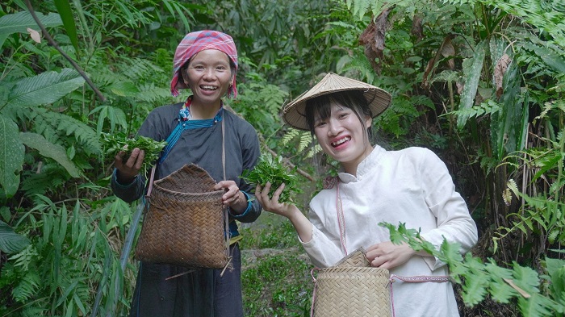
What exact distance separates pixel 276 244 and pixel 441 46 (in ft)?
7.37

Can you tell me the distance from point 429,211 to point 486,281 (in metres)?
1.05

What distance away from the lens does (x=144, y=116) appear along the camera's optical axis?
4.55 m

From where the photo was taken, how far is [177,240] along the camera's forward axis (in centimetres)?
240

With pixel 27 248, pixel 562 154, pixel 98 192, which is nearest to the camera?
pixel 562 154

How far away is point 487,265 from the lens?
1443 millimetres

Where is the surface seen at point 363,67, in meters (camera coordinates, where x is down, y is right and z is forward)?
(-0.50, 0.44, 3.43)

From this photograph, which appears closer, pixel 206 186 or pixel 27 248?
pixel 206 186

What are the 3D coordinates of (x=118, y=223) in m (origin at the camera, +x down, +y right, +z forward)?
(0.38, -0.96, 3.67)

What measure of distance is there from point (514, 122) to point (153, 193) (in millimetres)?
1602

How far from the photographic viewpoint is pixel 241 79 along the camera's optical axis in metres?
6.53

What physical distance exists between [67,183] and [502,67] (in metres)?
2.87

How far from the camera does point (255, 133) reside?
287 cm

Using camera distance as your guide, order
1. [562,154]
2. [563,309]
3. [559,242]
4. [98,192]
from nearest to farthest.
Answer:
[563,309] → [562,154] → [559,242] → [98,192]

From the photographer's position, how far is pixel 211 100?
2.70m

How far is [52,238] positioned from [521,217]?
2499mm

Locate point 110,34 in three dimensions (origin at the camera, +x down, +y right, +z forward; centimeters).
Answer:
(-89, -124, 450)

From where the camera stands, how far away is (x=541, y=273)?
2811 mm

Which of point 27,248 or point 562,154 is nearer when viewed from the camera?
point 562,154

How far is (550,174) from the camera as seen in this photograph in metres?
2.73

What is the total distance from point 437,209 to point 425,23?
1.50 metres

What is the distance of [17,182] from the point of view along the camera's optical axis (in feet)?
9.71

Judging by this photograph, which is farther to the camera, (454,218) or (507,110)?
(507,110)
